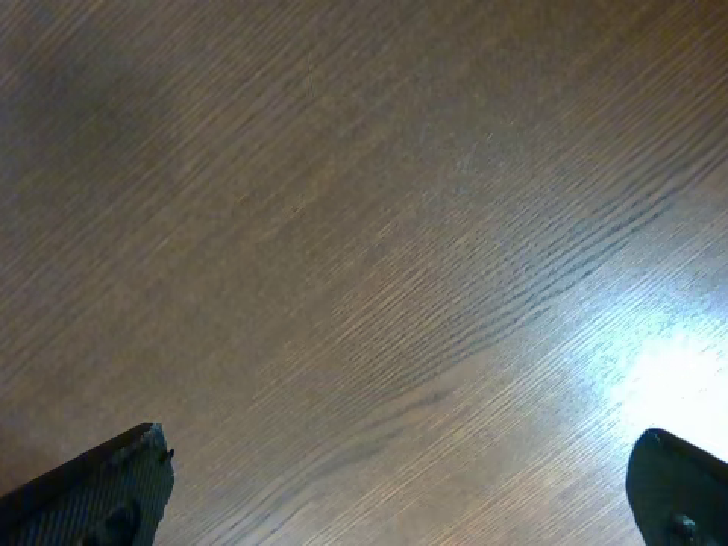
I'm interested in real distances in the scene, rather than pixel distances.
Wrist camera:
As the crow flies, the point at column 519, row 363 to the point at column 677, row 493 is 0.21m.
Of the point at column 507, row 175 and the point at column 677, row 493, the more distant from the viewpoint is the point at column 507, row 175.
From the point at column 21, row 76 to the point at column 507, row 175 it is 0.26m.
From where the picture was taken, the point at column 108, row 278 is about 0.28m away.
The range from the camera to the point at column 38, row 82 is 0.26m.
